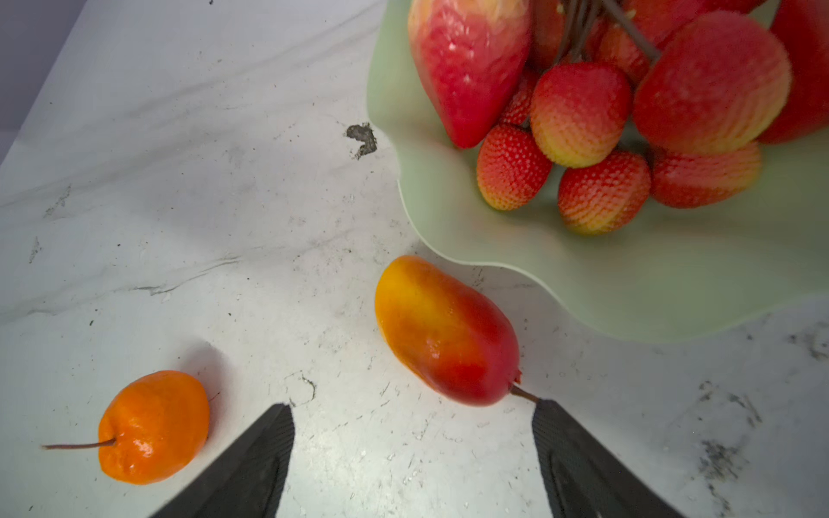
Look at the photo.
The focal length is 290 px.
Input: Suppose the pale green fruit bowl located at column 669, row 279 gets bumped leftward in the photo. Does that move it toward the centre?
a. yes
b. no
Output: a. yes
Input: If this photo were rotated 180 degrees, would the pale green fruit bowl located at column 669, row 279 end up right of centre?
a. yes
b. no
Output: b. no
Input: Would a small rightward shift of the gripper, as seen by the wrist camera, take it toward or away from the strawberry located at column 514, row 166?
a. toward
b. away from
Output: a. toward
